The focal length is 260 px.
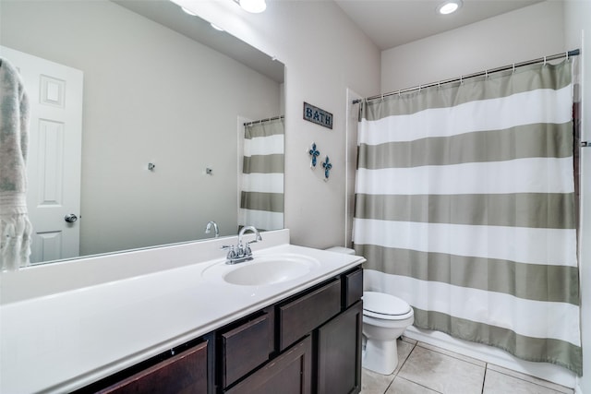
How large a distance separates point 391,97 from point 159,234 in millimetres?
1979

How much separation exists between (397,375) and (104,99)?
2.16 metres

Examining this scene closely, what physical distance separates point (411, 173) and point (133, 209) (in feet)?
6.11

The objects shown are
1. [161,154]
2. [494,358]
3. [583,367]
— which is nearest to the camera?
[161,154]

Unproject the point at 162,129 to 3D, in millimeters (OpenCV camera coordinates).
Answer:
(-584, -295, 1134)

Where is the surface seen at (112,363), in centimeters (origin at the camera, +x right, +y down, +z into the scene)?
(-35, 32, 50)

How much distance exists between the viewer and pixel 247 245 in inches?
50.9

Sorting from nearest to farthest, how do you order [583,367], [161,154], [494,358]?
[161,154] < [583,367] < [494,358]

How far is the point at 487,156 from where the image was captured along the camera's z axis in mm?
1754

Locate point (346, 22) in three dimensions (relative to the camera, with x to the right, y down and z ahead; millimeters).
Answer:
(440, -1500, 2225)

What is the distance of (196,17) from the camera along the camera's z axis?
4.00 ft

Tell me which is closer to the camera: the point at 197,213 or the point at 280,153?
the point at 197,213

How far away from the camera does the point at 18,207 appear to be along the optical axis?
553 millimetres

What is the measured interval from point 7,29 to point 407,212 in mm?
2237

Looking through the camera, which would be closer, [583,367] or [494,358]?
[583,367]

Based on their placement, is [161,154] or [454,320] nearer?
[161,154]

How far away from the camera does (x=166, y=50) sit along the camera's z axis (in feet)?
3.77

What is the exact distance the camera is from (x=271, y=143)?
1604mm

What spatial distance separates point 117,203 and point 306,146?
1.17 m

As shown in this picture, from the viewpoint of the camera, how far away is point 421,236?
1.97 metres

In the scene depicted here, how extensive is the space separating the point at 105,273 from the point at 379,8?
8.49ft

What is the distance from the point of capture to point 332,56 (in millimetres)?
2062

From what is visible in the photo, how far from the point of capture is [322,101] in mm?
1955
